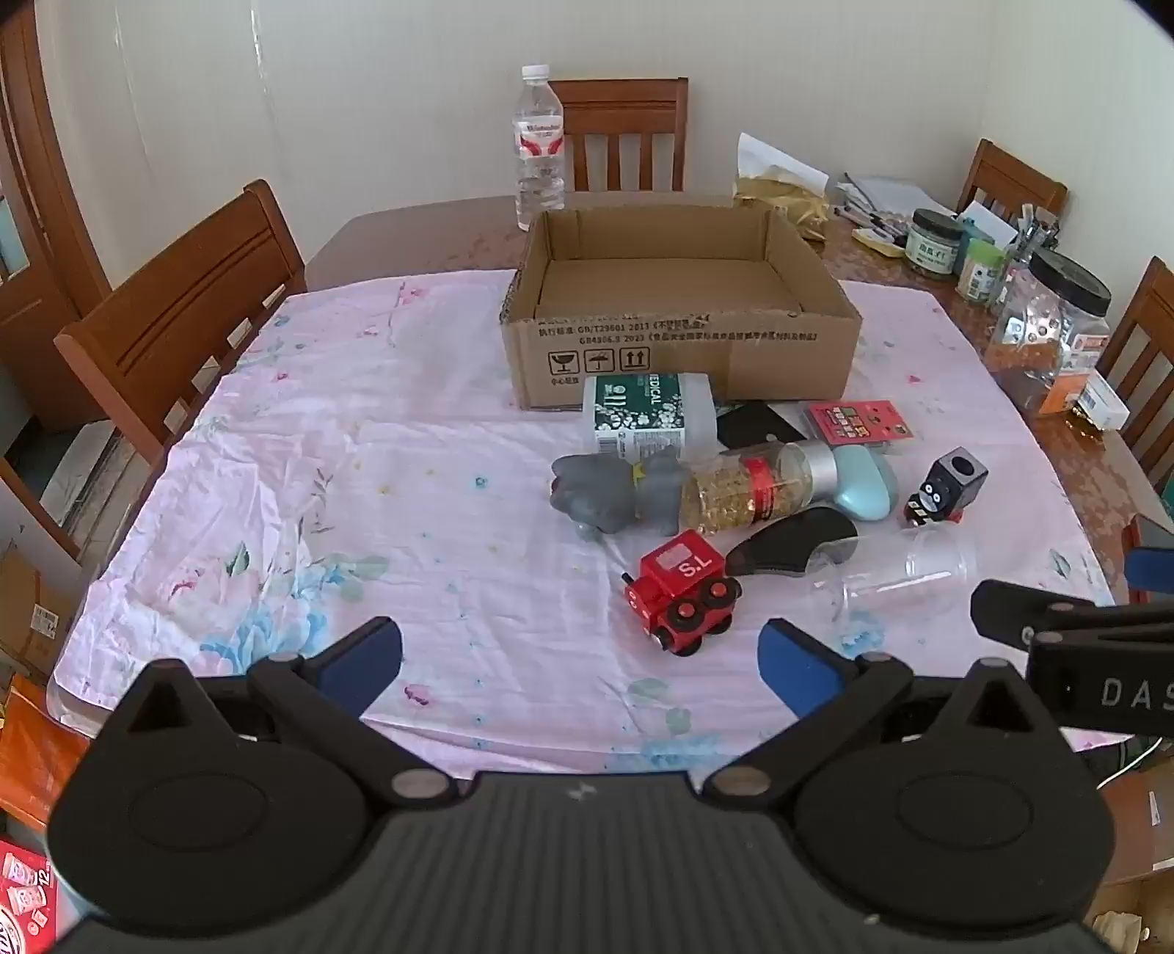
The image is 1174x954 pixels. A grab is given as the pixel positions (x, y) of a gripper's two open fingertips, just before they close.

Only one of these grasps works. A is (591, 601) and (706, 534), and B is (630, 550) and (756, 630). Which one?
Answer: B

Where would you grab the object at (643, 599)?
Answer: [[622, 636], [732, 569]]

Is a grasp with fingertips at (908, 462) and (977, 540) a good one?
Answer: Yes

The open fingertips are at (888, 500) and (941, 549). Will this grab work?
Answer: No

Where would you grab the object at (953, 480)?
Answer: [[916, 475], [963, 530]]

